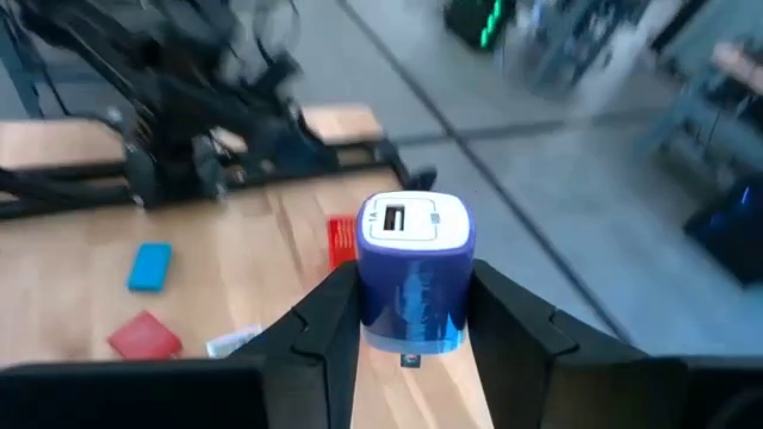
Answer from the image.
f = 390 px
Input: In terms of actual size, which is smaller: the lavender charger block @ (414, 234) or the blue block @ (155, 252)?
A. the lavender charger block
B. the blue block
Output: A
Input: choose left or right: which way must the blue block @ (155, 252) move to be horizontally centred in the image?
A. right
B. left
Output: A
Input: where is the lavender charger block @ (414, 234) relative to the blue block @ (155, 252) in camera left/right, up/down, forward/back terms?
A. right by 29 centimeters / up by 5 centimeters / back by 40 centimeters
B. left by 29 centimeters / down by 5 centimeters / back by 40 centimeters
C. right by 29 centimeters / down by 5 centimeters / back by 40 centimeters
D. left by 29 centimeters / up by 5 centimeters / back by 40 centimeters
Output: A
